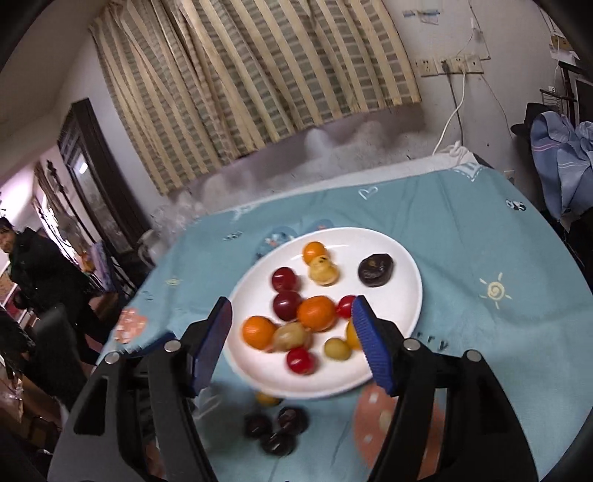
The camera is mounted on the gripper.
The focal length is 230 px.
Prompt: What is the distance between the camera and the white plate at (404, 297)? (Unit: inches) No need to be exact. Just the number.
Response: 9

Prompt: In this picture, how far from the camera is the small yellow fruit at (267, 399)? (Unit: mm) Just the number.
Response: 196

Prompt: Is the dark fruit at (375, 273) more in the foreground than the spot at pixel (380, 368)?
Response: No.

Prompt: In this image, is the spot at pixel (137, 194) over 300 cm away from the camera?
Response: No.

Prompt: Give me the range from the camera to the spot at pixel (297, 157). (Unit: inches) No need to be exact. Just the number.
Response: 40

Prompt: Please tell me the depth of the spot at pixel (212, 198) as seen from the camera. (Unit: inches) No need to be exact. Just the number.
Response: 50

